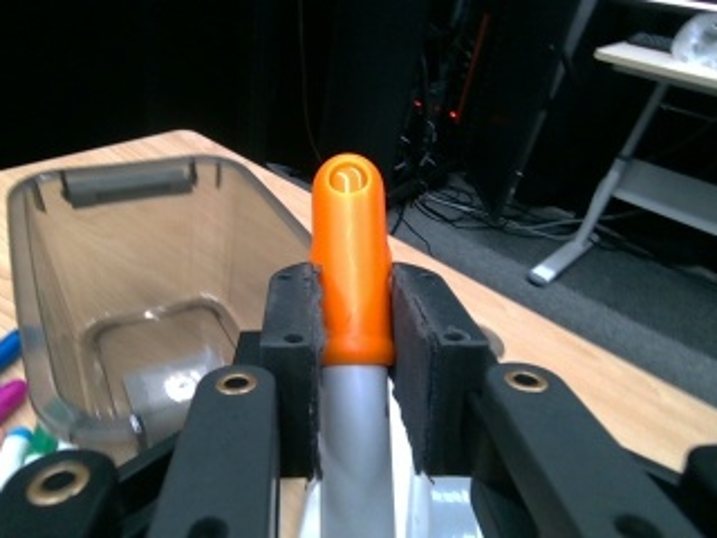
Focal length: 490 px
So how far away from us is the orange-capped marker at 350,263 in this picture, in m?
0.107 metres
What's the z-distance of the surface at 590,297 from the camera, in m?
1.761 metres
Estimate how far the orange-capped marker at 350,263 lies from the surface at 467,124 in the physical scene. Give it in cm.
223.2 centimetres
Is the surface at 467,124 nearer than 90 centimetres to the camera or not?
Nope
